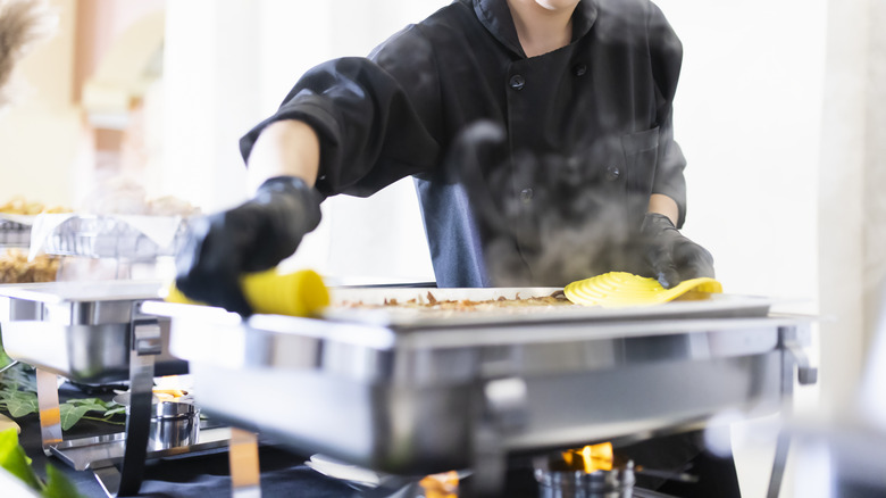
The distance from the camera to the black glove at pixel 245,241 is 1110mm.
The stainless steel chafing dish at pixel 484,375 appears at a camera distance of 995mm.
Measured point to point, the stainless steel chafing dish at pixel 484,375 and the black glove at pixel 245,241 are 288mm apart.
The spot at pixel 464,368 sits 987mm from the camera.
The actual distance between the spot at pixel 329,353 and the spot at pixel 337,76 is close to 659mm.
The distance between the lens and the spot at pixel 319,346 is 1024mm.
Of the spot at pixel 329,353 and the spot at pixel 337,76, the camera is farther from the spot at pixel 337,76.
